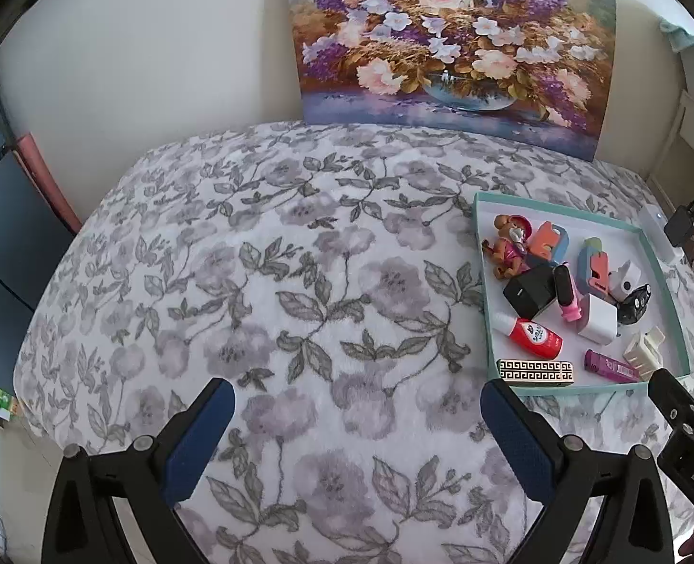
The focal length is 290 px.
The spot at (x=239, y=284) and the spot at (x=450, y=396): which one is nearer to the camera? spot at (x=450, y=396)
